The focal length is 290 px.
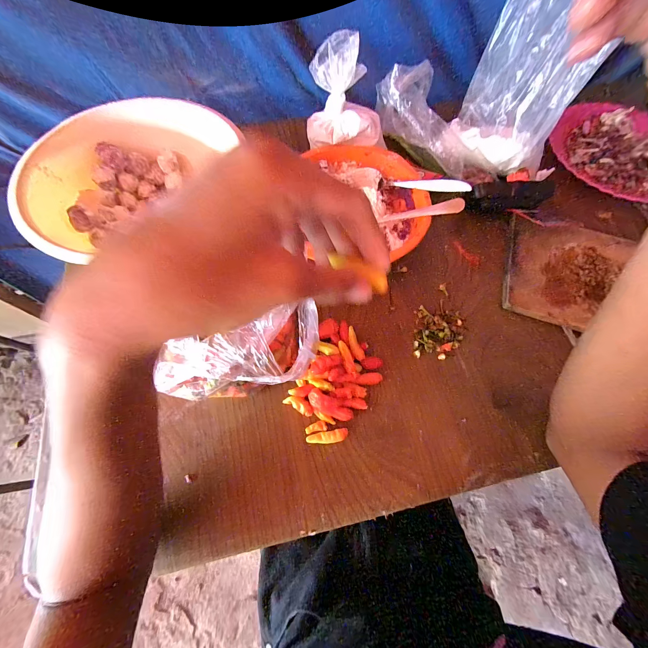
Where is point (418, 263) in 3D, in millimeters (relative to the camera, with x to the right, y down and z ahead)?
(129, -83, 396)

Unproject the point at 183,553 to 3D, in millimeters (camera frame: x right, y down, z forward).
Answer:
(-131, 214, 271)

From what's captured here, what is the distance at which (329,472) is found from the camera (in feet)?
0.985

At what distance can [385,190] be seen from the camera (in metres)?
0.430

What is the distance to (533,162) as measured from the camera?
40.6 centimetres

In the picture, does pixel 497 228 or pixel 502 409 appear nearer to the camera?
pixel 502 409

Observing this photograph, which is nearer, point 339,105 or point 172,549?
point 172,549

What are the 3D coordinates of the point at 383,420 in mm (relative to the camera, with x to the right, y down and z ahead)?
(66, 107, 321)

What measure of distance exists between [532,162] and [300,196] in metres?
0.458

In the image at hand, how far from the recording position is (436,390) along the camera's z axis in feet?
1.102

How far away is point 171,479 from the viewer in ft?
0.957

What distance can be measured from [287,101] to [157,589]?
1.331m

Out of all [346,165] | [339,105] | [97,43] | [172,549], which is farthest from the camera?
[97,43]

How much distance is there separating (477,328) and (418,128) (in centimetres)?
28.3

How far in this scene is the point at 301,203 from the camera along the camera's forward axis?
0.369 feet

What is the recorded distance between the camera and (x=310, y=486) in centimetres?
29.5

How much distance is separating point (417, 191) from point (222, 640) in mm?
1211

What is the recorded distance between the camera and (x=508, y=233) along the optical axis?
407 millimetres

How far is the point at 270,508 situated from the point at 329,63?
50.7cm

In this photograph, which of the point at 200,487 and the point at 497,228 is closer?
the point at 200,487

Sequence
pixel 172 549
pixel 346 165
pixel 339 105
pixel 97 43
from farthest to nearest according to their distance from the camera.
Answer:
pixel 97 43 → pixel 346 165 → pixel 339 105 → pixel 172 549

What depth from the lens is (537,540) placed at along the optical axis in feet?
2.992

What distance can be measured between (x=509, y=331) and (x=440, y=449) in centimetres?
17.3
